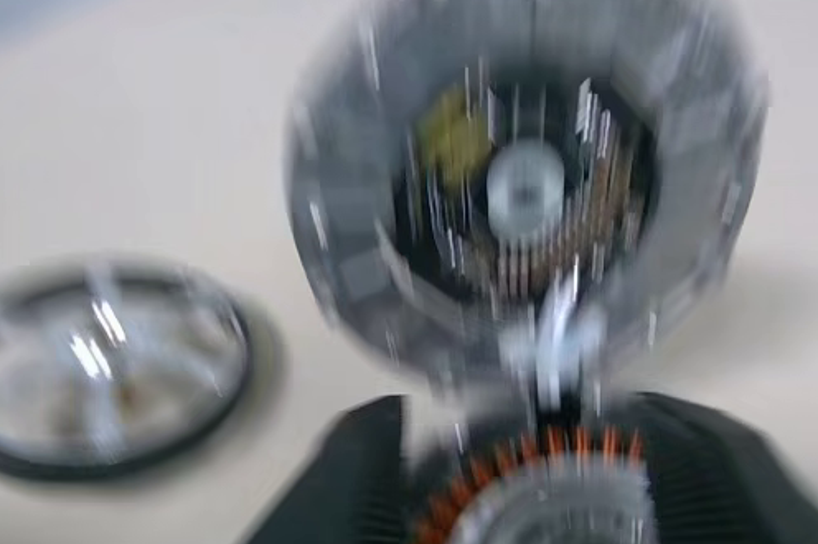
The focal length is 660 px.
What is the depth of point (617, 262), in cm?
13.8
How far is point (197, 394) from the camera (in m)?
0.189
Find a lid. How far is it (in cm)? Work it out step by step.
Pixel: (526, 139)
Opposite edges: (289, 175), (754, 175)
Span in the image = 754 − 289 = 465 px
Real span ≈ 9.2 cm
Distance = focal length × real span ÷ span in the image = 660 × 9.2 ÷ 465 = 13.1 cm
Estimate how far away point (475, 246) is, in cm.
13.5
